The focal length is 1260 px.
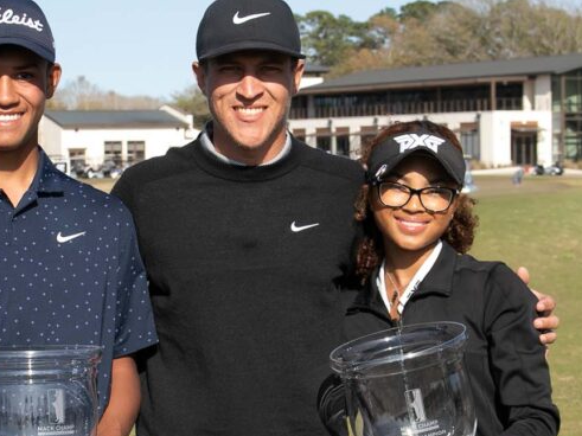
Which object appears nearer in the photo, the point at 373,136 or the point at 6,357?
the point at 6,357

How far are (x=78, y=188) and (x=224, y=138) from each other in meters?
0.69

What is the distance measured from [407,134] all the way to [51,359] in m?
1.24

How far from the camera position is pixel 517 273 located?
147 inches

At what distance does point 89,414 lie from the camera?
9.87ft

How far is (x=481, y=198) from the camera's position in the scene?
105ft

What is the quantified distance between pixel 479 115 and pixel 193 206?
248 ft

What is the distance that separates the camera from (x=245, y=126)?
3934 millimetres

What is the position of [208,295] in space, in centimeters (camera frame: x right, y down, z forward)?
(-26, 24, 387)

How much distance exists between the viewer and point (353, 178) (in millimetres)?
4122

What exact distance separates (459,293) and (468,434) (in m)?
0.43

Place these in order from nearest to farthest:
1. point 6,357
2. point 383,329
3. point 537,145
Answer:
point 6,357, point 383,329, point 537,145

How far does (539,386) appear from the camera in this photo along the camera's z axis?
340cm

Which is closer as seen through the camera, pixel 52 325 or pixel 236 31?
pixel 52 325

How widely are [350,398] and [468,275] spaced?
1.76 feet

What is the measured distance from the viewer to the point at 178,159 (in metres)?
4.16

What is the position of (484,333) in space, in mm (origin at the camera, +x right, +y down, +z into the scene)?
(524, 314, 3462)

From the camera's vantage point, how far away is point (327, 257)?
3933 mm

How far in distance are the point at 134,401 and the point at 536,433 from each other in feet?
3.56

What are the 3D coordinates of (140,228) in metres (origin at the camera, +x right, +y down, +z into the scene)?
(-0.48, 0.03, 4.03)

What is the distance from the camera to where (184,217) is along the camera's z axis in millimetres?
3981

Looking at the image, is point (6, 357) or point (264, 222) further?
point (264, 222)

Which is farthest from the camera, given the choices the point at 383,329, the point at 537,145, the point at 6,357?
the point at 537,145
